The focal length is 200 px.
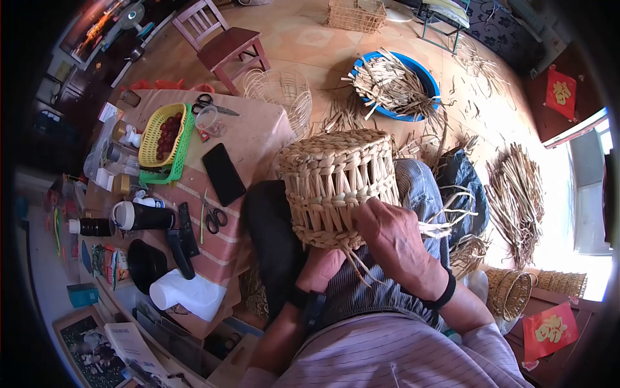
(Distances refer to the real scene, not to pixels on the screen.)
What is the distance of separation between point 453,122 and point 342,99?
0.656m

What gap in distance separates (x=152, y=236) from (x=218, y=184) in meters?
0.318

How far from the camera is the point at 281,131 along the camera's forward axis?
510 millimetres

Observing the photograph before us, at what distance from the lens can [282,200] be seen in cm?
40.5

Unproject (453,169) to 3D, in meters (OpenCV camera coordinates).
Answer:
(0.635, -0.134, 0.740)

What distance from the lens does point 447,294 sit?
0.228 meters

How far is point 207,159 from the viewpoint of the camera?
47.0 cm

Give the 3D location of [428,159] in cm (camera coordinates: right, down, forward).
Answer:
(55.7, -19.1, 84.4)

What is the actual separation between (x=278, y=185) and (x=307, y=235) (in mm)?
120

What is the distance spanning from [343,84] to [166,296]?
114.9cm

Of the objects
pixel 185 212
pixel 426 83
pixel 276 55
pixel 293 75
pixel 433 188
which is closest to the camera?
pixel 433 188

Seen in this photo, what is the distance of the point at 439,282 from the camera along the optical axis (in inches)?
9.09

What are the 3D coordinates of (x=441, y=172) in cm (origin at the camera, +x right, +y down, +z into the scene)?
(61.0, -12.6, 80.7)

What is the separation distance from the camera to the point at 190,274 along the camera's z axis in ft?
1.385

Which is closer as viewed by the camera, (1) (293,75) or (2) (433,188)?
(2) (433,188)

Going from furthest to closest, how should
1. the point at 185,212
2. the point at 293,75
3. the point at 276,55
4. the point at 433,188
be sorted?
1. the point at 276,55
2. the point at 293,75
3. the point at 185,212
4. the point at 433,188

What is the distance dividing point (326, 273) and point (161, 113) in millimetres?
664

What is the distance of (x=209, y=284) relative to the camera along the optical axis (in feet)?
1.423

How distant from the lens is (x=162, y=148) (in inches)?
18.82

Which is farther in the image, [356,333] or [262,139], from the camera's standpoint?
[262,139]

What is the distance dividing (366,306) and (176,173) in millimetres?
568

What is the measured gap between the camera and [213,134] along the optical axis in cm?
46.8

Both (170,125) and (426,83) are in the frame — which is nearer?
(170,125)
